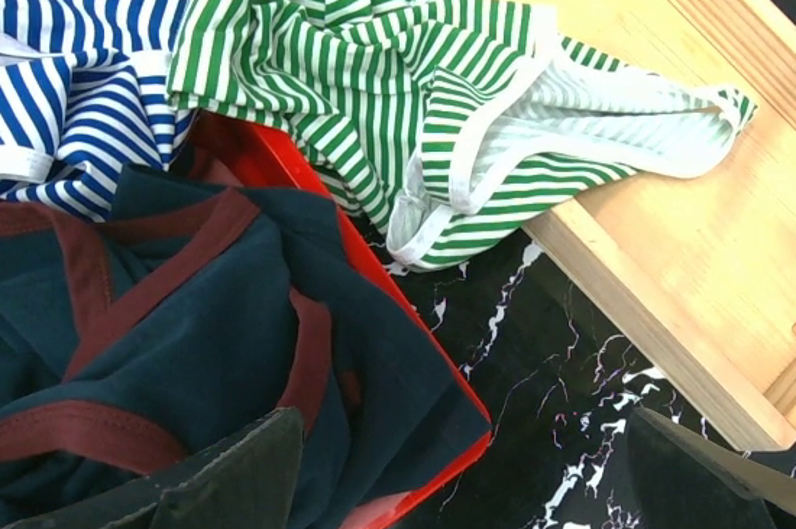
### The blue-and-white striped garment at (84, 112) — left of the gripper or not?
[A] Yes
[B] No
[A]

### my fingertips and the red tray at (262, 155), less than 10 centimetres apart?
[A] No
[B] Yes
[A]

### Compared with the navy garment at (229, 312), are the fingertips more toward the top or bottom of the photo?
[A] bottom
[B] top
[A]

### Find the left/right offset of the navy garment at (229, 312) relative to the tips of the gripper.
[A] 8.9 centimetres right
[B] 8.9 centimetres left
[B]

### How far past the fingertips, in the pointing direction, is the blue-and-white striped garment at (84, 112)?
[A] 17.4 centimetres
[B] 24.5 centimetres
[A]

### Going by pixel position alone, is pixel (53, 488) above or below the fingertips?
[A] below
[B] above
[A]

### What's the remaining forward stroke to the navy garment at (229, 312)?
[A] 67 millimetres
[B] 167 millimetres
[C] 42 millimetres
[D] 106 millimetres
[A]

